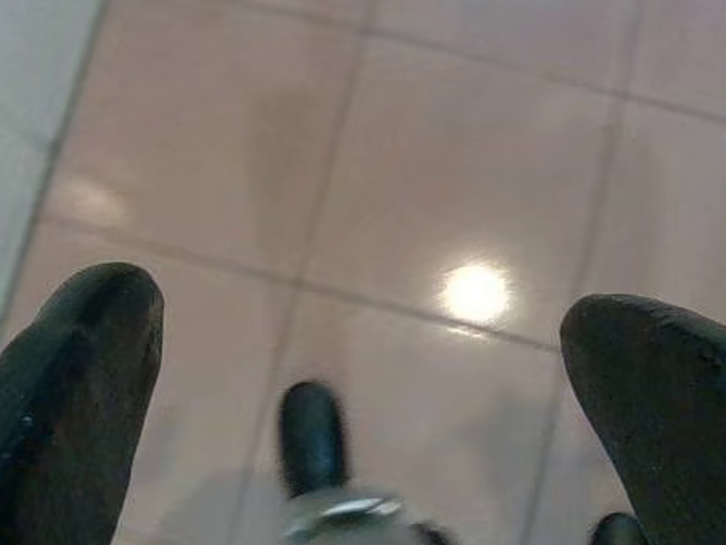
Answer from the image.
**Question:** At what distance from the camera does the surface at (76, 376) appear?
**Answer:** Close to 68 millimeters.

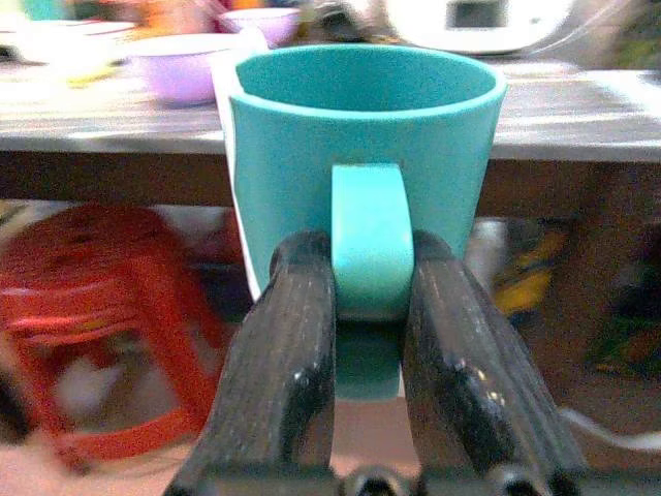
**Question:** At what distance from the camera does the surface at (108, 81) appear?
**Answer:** Close to 692 millimeters.

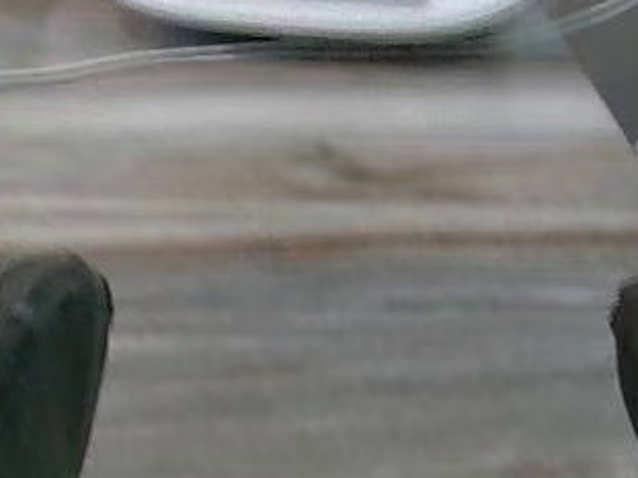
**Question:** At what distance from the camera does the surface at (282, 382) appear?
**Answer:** Close to 201 millimeters.

